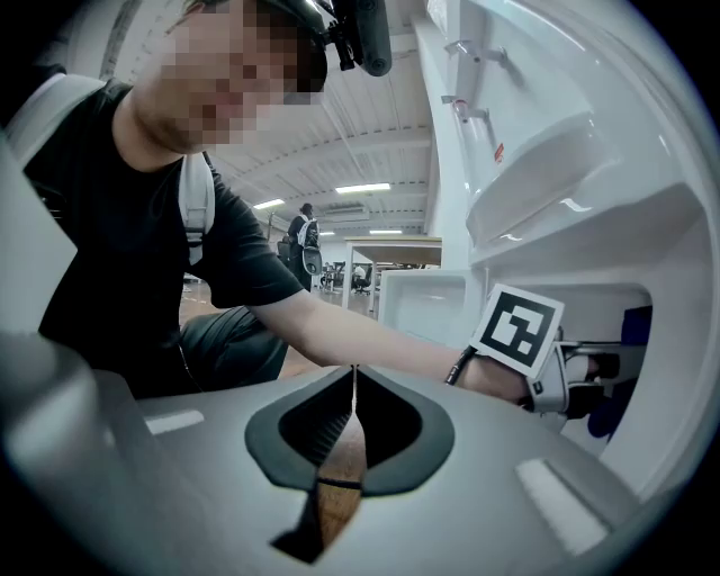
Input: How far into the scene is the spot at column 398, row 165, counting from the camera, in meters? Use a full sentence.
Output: The range from the camera to the spot at column 398, row 165 is 3.12 m.
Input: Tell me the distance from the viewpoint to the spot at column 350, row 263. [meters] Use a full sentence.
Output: Looking through the camera, the spot at column 350, row 263 is about 1.52 m away.
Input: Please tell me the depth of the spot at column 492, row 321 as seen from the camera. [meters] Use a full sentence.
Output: In camera coordinates, the spot at column 492, row 321 has a depth of 0.13 m.
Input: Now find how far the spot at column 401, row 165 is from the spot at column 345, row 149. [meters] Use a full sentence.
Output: A string stretched from the spot at column 345, row 149 to the spot at column 401, row 165 would measure 1.23 m.
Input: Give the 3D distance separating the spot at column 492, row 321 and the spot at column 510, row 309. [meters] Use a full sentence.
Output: As the crow flies, the spot at column 492, row 321 to the spot at column 510, row 309 is 0.02 m.
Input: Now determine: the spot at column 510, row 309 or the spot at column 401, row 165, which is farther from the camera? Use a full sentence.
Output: Between the spot at column 510, row 309 and the spot at column 401, row 165, the one lying at greater depth is the spot at column 401, row 165.
